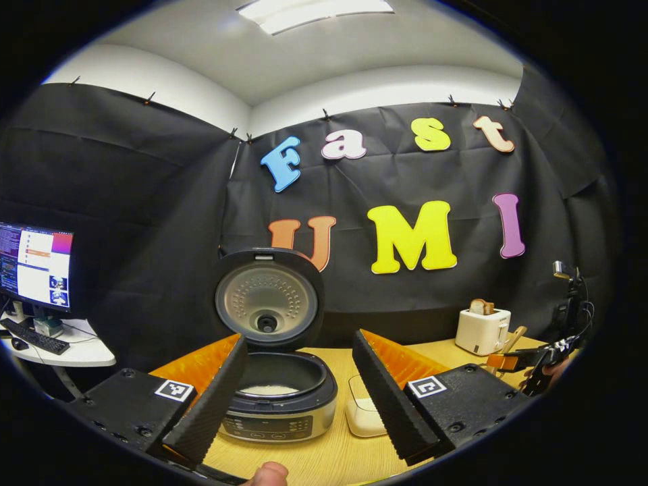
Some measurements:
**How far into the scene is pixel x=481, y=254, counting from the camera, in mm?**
641 mm.

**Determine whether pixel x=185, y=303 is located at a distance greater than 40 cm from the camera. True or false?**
True.

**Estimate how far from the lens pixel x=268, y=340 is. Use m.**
0.378 m.

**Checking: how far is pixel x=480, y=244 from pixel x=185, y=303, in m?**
1.253 m.

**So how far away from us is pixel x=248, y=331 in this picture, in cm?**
37.4 cm.

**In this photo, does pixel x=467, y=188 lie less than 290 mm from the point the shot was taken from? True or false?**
False.

